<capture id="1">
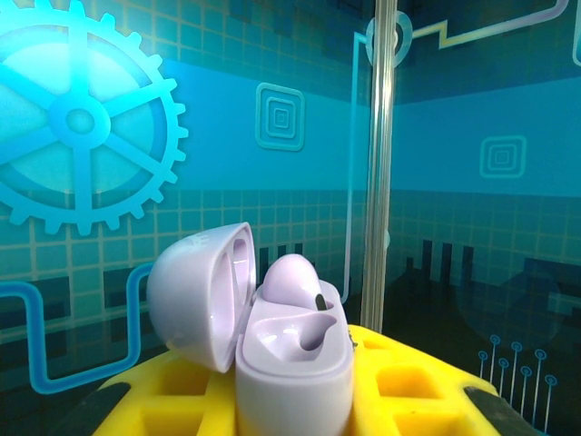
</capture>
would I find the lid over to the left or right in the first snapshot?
Left.
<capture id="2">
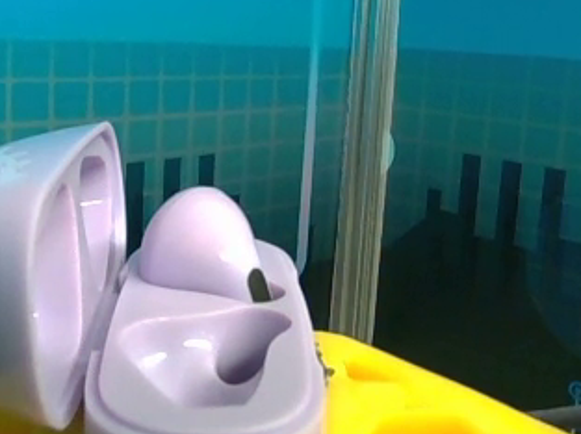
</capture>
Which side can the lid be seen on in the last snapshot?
Left.
